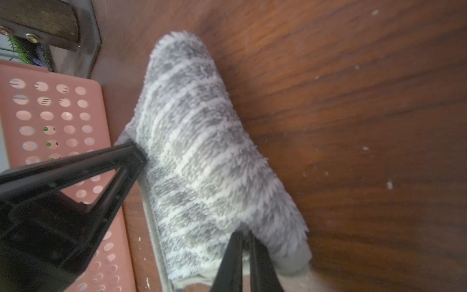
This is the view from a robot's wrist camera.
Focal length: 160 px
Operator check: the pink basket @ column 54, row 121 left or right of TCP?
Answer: Left.
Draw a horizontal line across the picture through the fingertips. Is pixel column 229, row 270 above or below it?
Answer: Below.
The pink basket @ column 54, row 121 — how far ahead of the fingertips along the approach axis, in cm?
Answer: 11.3 cm.
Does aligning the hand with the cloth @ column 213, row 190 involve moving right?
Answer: No.
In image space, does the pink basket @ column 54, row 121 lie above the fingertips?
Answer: Yes.
